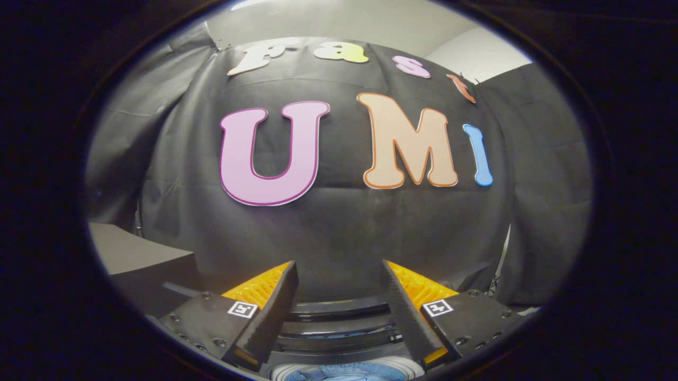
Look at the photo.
<question>Depth-wise, the surface at (418, 91) or the black cloth wall near (339, 238): which comes first?</question>
<answer>the black cloth wall near (339, 238)</answer>
<question>the depth at the surface at (463, 243)? Roughly is fine.</question>
<answer>18 inches</answer>
<question>Please tell me whether the surface at (319, 290) or the surface at (485, 232) is farther from the camera.</question>
<answer>the surface at (485, 232)</answer>
<question>Find the depth of the surface at (459, 201). Roughly is fine.</question>
<answer>18 inches</answer>
